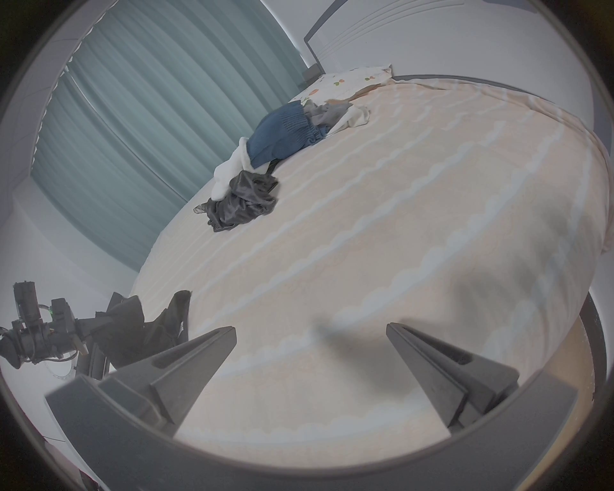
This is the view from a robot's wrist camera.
depth of the spot at pixel column 299, row 367 (cm) = 12.1
closest between the spot at pixel column 232, row 117 and the spot at pixel column 224, row 332 = spot at pixel column 224, row 332
nearer of the spot at pixel column 215, row 152 and the spot at pixel column 318, row 221 = spot at pixel column 318, row 221
nearest pick (the spot at pixel column 435, row 141, the spot at pixel column 292, row 348) = spot at pixel column 292, row 348
